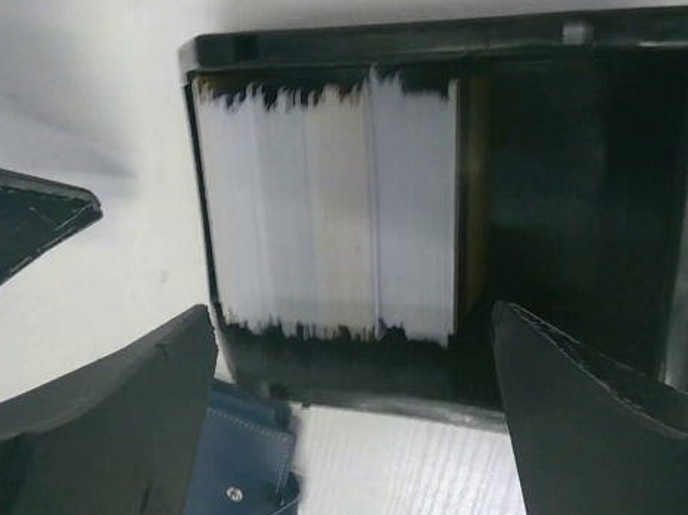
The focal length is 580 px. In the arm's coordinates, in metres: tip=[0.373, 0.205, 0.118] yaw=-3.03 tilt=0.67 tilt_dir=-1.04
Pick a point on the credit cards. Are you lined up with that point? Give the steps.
Credit cards: at (329, 205)
Going straight down, the gripper lands at: (396, 265)
Offset right in the picture ≈ -0.022 m
Offset up in the picture ≈ 0.019 m
Picture right, in the arm's axes = (cos(yaw), sin(yaw)) = (cos(-3.03), sin(-3.03)) = (-0.994, -0.111)
Picture up, in the arm's axes = (-sin(yaw), cos(yaw)) = (0.111, -0.994)
Move = offset right · picture right + offset up · picture up = -0.022 · (-0.994, -0.111) + 0.019 · (0.111, -0.994) = (0.024, -0.016) m
Target = tip + move = (0.373, 0.205) + (0.024, -0.016) = (0.397, 0.189) m
Distance to move = √(0.024² + (-0.016)²) = 0.029 m
Lined up (within 0.02 m)? 0.029 ≥ 0.02, so no
